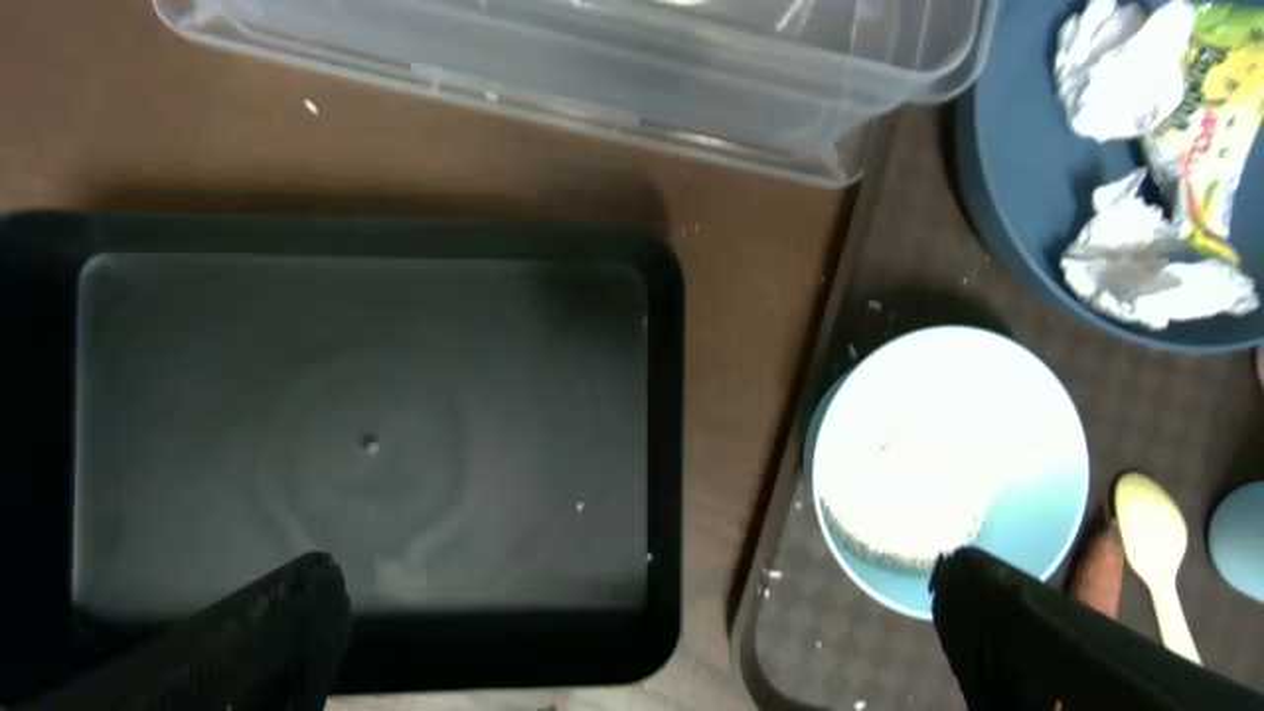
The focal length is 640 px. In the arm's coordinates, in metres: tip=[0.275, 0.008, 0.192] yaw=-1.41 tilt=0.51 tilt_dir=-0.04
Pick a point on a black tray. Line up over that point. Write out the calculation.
Black tray: at (376, 392)
Going straight down, the gripper lands at: (585, 450)
Offset right in the image ≈ -0.093 m
Offset up in the image ≈ 0.026 m
Image right, in the arm's axes = (cos(yaw), sin(yaw)) = (cos(-1.41), sin(-1.41)) = (0.160, -0.987)
Image up, in the arm's axes = (-sin(yaw), cos(yaw)) = (0.987, 0.160)
Move = offset right × image right + offset up × image up = -0.093 × (0.160, -0.987) + 0.026 × (0.987, 0.160) = (0.011, 0.096) m
New position = tip + move = (0.275, 0.008) + (0.011, 0.096) = (0.286, 0.104) m
Length of the move = √(0.011² + 0.096²) = 0.097 m
Already lined up (within 0.02 m)? 0.097 ≥ 0.02, so no
